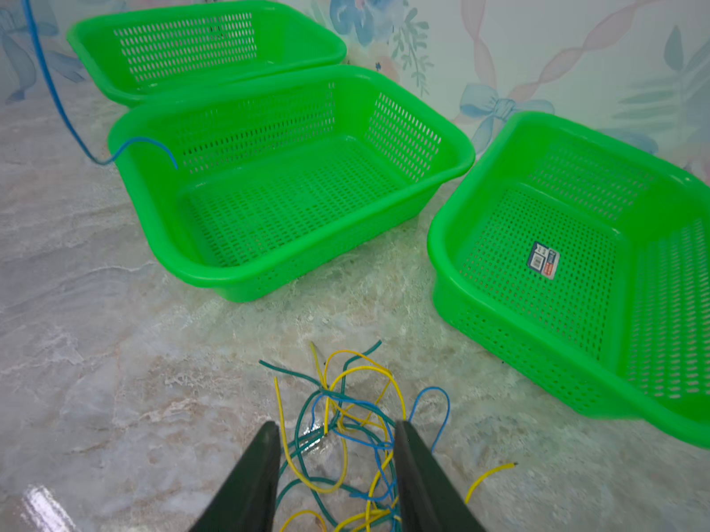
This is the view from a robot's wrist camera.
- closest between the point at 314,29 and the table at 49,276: table at 49,276
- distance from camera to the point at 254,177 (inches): 17.0
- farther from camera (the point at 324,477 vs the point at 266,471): point at 324,477
